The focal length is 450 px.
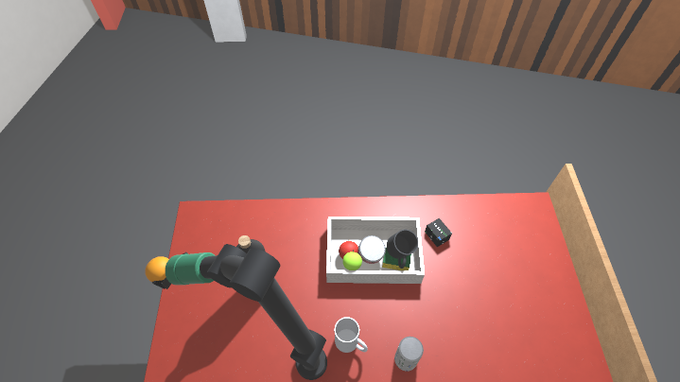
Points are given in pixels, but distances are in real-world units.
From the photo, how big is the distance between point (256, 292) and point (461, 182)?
2168mm

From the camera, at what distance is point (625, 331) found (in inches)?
48.36

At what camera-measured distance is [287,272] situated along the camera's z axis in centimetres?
146.8

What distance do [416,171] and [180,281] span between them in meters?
1.96

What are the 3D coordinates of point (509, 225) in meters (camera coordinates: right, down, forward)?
(0.581, 0.119, 1.564)

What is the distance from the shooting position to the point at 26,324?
2303 mm

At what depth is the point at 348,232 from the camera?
1.55 metres

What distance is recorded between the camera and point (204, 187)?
108.69 inches

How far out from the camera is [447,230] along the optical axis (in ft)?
4.91

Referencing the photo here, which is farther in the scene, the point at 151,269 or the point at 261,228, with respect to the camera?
the point at 261,228

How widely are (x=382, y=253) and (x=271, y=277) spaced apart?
2.075ft

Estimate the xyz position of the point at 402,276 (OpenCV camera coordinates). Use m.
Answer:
(0.192, 0.264, 1.401)

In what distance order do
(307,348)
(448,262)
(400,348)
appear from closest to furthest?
(307,348)
(400,348)
(448,262)

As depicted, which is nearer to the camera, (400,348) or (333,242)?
(400,348)

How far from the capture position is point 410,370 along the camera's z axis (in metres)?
1.30

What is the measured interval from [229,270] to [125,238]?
1922 millimetres

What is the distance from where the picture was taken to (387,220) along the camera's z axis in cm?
149.5
